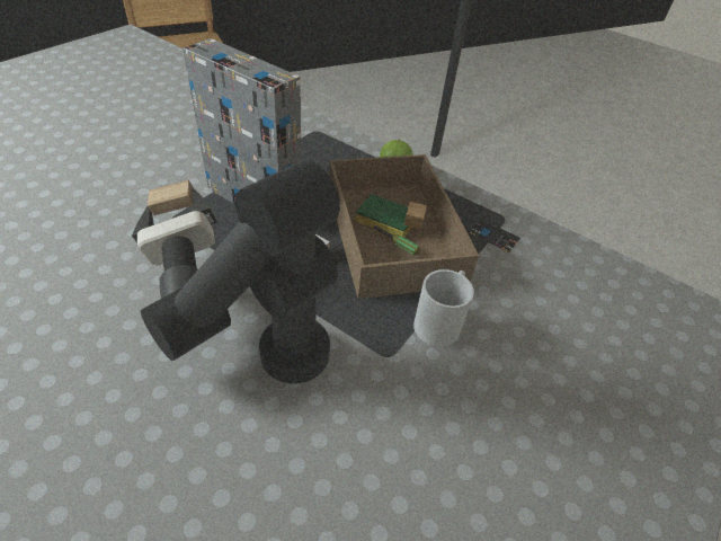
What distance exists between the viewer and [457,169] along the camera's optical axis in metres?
2.800

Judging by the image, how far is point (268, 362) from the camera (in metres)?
0.713

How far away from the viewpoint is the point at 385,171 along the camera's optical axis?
103.8 centimetres

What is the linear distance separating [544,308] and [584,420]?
209 mm

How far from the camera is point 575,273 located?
0.931 meters

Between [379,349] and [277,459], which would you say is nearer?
[277,459]

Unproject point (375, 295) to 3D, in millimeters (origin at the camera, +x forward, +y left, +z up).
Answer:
(852, -26, -43)

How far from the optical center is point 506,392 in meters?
0.744

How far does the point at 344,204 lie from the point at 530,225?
1.281 feet

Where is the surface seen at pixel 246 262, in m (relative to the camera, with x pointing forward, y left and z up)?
(0.573, 0.130, 0.010)

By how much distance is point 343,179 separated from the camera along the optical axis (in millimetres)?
1030

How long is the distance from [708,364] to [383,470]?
1.834 feet

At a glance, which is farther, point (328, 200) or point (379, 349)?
point (379, 349)

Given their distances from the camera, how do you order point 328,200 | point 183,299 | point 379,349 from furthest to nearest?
point 379,349 > point 183,299 > point 328,200

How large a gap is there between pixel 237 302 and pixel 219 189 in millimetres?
287

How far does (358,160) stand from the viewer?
3.295 ft

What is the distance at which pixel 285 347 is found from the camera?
70.2 centimetres

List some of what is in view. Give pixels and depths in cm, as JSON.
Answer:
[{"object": "sponge", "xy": [383, 215], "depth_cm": 95.5}, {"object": "mug", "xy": [439, 317], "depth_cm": 74.2}, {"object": "block", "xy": [170, 197], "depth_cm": 81.2}, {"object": "screwdriver", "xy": [401, 241], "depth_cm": 92.5}]
